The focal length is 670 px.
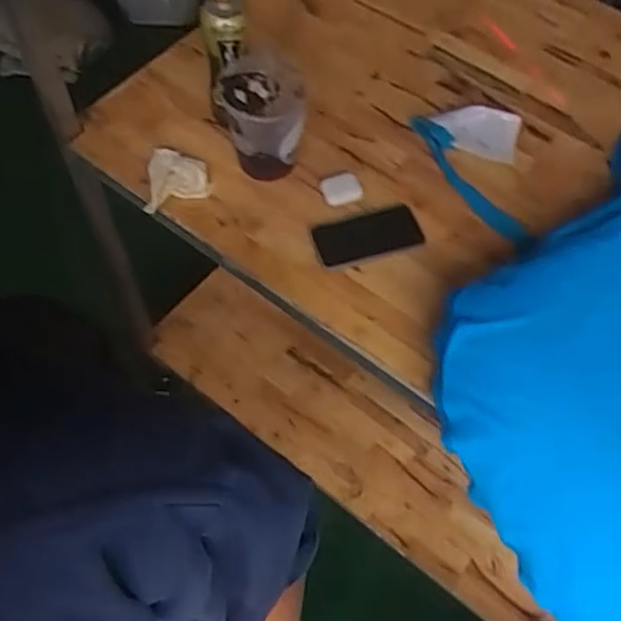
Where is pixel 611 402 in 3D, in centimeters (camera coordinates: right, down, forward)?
(30.2, 9.3, 67.4)

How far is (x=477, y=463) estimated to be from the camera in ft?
2.276

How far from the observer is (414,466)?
1450 mm

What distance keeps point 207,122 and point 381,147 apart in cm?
26.7

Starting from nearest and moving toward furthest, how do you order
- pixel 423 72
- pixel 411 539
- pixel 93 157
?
pixel 93 157 < pixel 423 72 < pixel 411 539

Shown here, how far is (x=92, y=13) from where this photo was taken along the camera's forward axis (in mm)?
2551

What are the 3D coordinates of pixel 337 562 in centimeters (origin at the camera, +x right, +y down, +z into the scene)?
(5.9, 55.5, 146.9)

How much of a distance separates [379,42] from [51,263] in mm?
732

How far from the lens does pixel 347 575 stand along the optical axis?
1.466 meters

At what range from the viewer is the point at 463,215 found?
92.8 cm

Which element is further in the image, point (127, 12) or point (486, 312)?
point (127, 12)

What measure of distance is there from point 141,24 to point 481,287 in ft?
7.172

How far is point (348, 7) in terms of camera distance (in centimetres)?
119.7

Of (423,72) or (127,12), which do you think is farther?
(127,12)

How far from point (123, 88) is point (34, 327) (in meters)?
0.544

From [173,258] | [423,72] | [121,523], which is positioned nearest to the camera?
[121,523]

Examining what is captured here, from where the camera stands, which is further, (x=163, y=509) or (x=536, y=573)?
(x=536, y=573)

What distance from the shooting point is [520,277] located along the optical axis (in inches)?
28.46

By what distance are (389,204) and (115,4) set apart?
79.92 inches

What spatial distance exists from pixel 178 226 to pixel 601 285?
0.541 m

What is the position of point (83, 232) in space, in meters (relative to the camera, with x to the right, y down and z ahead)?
(-0.427, -0.147, 1.264)

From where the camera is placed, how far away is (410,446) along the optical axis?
1.468m

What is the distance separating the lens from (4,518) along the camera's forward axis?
0.658 feet
